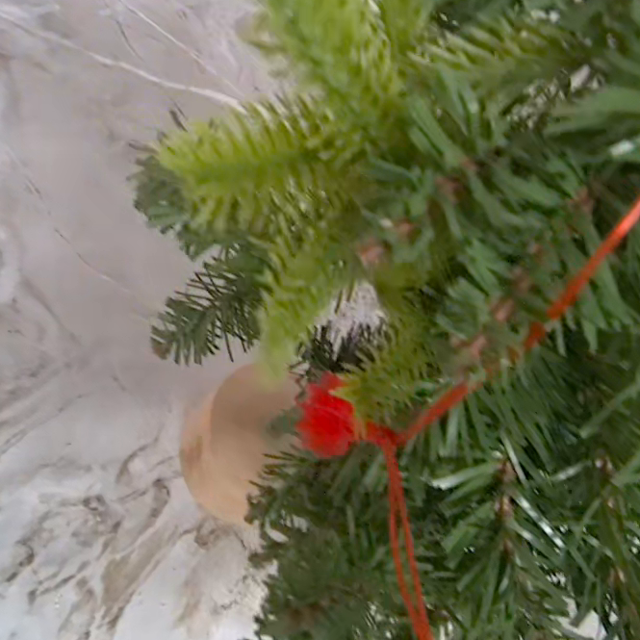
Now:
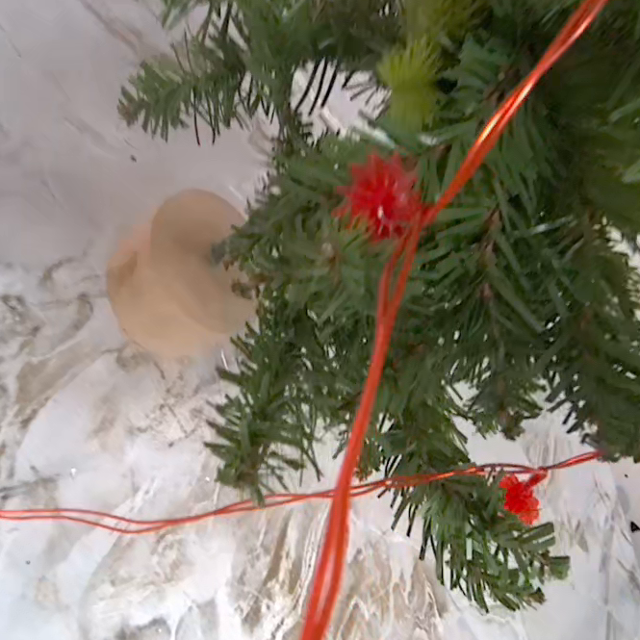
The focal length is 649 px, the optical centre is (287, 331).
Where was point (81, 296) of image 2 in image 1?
[156, 482]
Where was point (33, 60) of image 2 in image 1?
[96, 262]
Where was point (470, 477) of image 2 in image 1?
out of view
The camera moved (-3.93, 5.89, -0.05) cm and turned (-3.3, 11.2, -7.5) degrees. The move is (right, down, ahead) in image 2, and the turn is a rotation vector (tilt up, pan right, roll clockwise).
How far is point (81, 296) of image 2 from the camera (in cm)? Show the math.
Same point in image 1: (156, 482)
Lens distortion: small, but non-square pixels can throw off triangulation
Estimated depth ≈ 33.3 cm
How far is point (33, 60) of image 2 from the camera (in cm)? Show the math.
Same point in image 1: (96, 262)
Lens distortion: small, but non-square pixels can throw off triangulation
Estimated depth ≈ 35.1 cm
